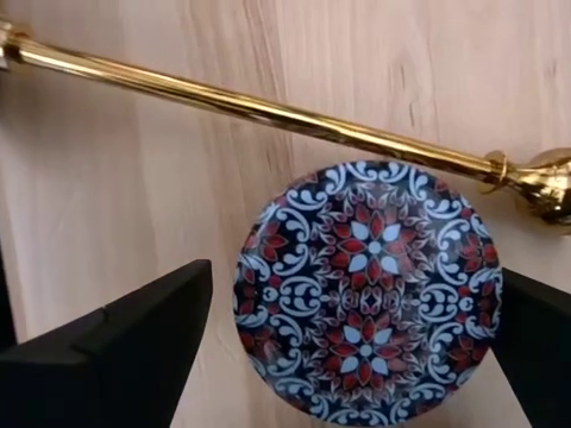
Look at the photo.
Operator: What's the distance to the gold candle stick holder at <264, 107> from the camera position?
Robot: 0.099 meters.
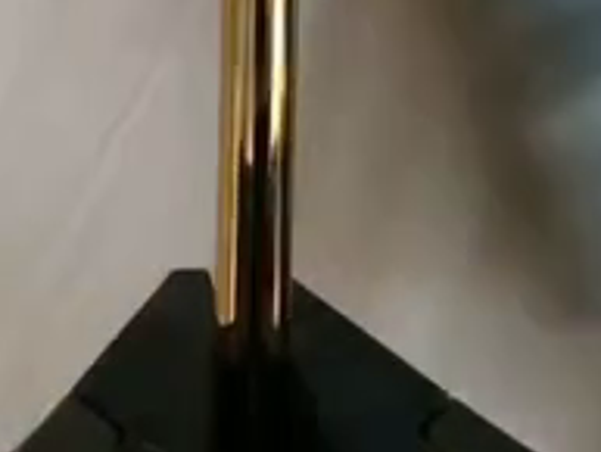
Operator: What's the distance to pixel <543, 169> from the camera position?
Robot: 0.214 meters.
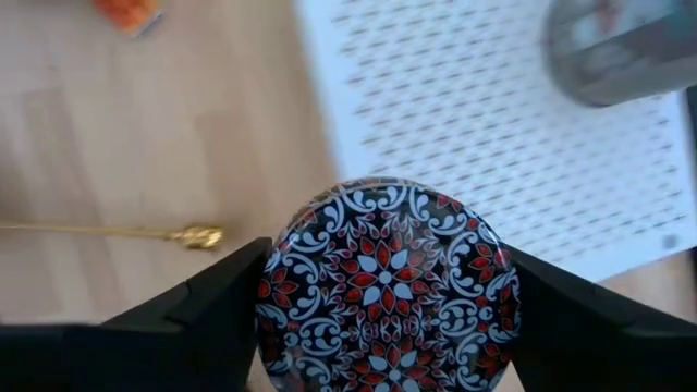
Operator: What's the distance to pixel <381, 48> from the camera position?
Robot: 0.184 meters.
